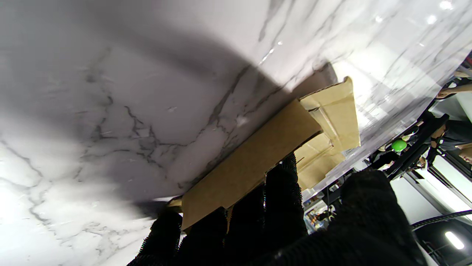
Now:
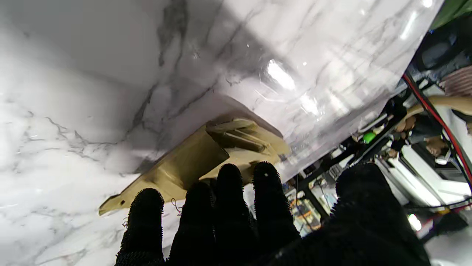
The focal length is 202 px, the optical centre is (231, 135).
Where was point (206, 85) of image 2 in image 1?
[292, 73]
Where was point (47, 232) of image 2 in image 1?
[93, 253]
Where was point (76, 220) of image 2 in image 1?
[124, 238]
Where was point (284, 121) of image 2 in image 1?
hidden
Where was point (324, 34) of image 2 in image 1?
[418, 11]
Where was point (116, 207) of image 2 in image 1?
hidden
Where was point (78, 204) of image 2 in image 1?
[129, 220]
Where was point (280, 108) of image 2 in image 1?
hidden
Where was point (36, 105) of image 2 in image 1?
[119, 88]
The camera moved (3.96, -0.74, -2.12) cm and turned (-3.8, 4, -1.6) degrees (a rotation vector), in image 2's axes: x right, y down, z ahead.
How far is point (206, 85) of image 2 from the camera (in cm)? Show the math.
In image 1: (292, 73)
Lens distortion: small
With the camera's turn undone = (292, 73) rotated by (3.8, -4, 1.6) degrees = (280, 61)
Parallax in x = 280 - 206 = 74 px
Pixels from centre = 280 - 231 = 49 px
Depth = (focal length · move right - pixels from centre · move ahead) / parallax = (202 · 3.96 - 49 · (-2.12)) / 74 = (799.92 - (-103.88)) / 74 = 903.8 / 74 = 12.2 cm
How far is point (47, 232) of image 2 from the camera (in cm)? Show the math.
In image 1: (93, 253)
Lens distortion: small
With the camera's turn undone = (93, 253) rotated by (3.8, -4, 1.6) degrees = (74, 237)
Parallax in x = 74 - 47 = 27 px
Pixels from centre = 74 - 231 = -157 px
Depth = (focal length · move right - pixels from centre · move ahead) / parallax = (202 · 3.96 - (-157) · (-2.12)) / 27 = (799.92 - 332.84) / 27 = 467.08 / 27 = 17.3 cm
